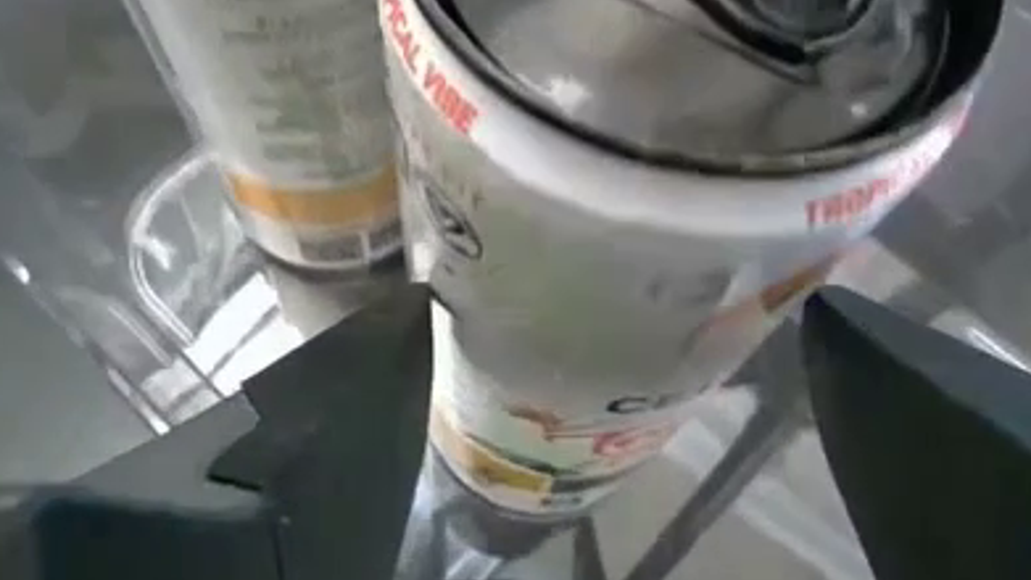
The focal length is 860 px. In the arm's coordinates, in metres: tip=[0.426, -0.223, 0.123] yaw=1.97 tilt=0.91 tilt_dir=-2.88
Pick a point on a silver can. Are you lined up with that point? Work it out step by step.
Silver can: at (689, 38)
Spot straight below the gripper: (617, 325)
Error right in the image: about -0.006 m, ignoring height (the point only appears right of the landing spot because of the viewpoint)
Error up in the image: about 0.007 m
Image right, in the arm's axes = (cos(yaw), sin(yaw)) = (cos(1.97), sin(1.97)) = (-0.389, 0.921)
Image up, in the arm's axes = (-sin(yaw), cos(yaw)) = (-0.921, -0.389)
Move = error right * image right + error up * image up = -0.006 * (-0.389, 0.921) + 0.007 * (-0.921, -0.389) = (-0.004, -0.008) m
Target = tip + move = (0.426, -0.223) + (-0.004, -0.008) = (0.422, -0.231) m
Length of the move = sqrt((-0.004)^2 + (-0.008)^2) = 0.009 m
Lined up (within 0.02 m)? 0.009 < 0.02, so yes
